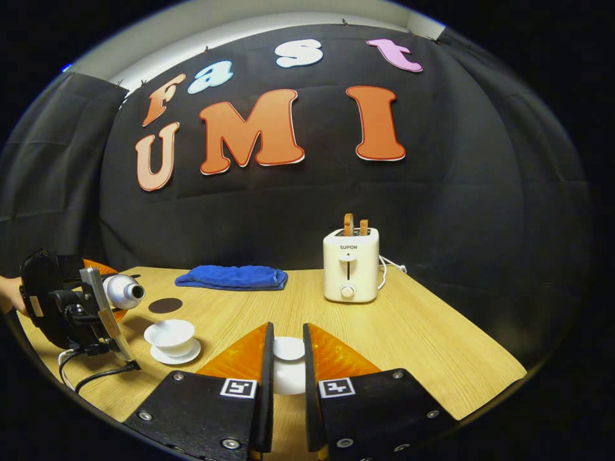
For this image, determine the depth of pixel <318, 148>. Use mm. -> 553mm
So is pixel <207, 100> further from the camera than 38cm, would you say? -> Yes
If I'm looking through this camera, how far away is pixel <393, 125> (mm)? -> 488mm
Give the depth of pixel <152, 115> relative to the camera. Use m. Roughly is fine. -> 0.62m
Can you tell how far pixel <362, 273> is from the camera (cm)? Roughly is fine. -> 39cm
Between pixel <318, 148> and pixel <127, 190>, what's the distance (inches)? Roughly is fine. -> 35in
